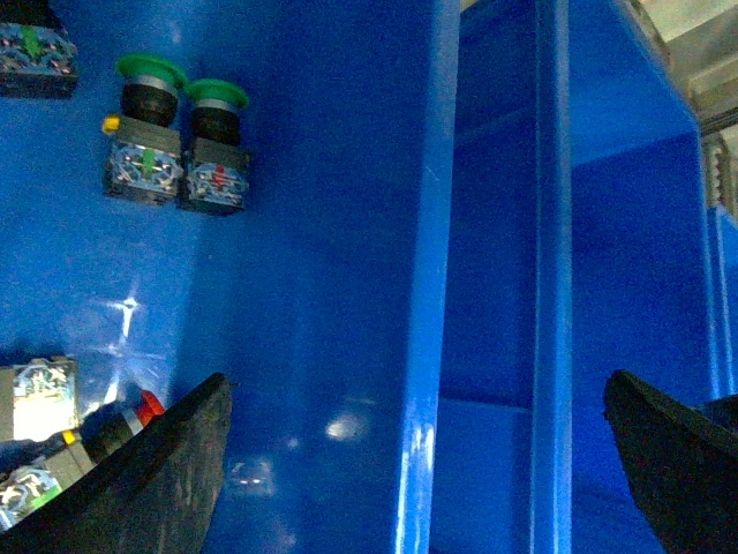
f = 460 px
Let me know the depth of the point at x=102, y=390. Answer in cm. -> Approx. 24.3 cm.
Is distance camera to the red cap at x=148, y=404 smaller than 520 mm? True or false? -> True.
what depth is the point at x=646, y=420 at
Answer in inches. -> Approx. 3.3 in.
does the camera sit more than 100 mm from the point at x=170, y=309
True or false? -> True.
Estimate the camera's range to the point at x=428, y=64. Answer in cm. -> Approx. 18.9 cm.
